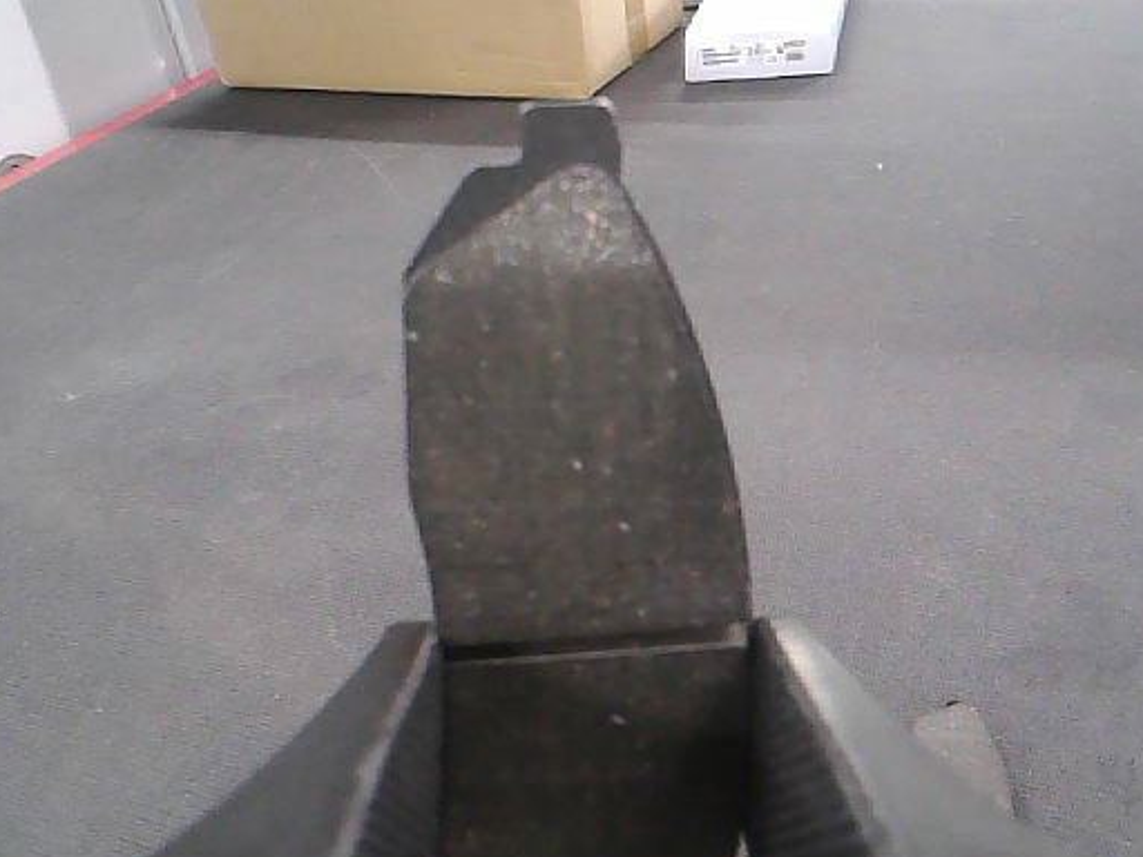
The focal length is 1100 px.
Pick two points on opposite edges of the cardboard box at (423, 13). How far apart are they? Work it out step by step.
True size ≈ 51.2 cm
Endpoints: (202, 13), (682, 13)
Apparent size = 682 - 202 = 480 px
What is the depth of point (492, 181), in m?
0.115
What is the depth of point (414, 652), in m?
0.114
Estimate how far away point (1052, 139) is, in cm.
84.3
